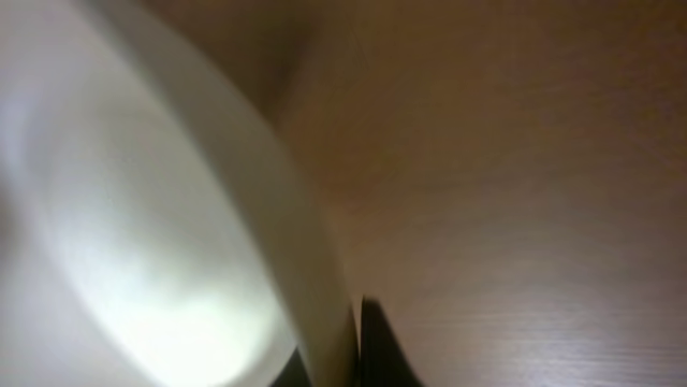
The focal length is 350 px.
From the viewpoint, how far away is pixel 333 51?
0.203 meters

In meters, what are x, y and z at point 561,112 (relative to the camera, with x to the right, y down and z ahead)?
(0.116, -0.042, 0.181)

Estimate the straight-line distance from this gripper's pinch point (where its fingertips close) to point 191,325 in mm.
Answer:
83

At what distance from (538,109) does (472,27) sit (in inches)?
2.20

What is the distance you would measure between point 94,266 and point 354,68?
0.164 m

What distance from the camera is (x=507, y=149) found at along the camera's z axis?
19.0cm

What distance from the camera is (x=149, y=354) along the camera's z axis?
0.152 meters

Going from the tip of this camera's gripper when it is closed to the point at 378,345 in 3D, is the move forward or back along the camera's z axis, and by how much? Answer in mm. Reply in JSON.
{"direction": "back", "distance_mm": 27}

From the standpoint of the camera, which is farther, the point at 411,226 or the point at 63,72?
the point at 411,226

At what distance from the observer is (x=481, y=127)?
7.53 inches

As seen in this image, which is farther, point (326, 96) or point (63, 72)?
point (326, 96)

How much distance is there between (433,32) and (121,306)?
20.5 cm

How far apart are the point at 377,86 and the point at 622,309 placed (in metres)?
0.182

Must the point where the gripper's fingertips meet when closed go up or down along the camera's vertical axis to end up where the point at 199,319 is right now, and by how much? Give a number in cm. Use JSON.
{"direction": "down", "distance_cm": 1.8}

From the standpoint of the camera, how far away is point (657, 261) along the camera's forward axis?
181 millimetres

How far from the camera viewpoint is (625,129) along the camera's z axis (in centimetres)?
17.6

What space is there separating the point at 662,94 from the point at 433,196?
0.398 ft

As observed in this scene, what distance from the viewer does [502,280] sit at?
0.200 metres

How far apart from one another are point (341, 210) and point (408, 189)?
0.139 ft

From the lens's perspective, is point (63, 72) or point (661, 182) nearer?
point (63, 72)

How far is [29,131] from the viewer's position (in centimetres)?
13.8

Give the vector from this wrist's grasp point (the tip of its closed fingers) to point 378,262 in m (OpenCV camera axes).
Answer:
(0.024, 0.009, 0.120)

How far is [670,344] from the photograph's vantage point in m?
0.185

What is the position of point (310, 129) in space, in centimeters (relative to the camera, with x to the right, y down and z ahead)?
(-1.8, -3.8, 21.3)

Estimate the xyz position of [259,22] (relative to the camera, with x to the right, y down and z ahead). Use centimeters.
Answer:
(-4.9, -10.3, 21.1)
